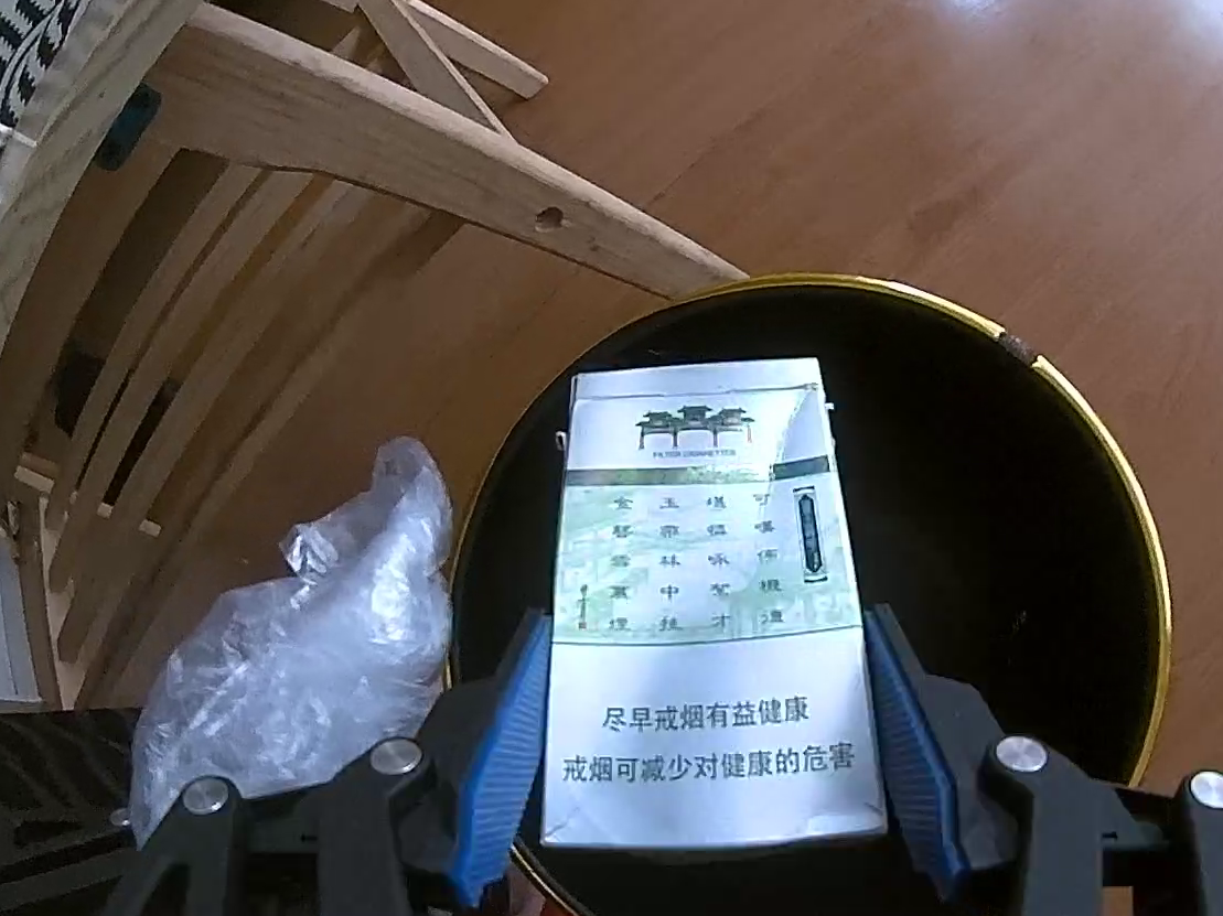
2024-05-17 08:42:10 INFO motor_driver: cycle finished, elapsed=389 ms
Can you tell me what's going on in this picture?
A gripper with blue-lined fingers is positioned around a white and green box with Chinese writing, over a round black object near wooden furniture and a plastic bag.
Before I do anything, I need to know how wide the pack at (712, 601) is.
approximately 5.9 cm
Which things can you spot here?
I can see a cigarette pack, a round black surface with a gold rim, a crumpled clear plastic bag, a wooden chair, a wood-look floor and gripper fingers.
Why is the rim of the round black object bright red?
The rim isn't red; it's gold-coloured.
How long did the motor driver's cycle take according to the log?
389 ms
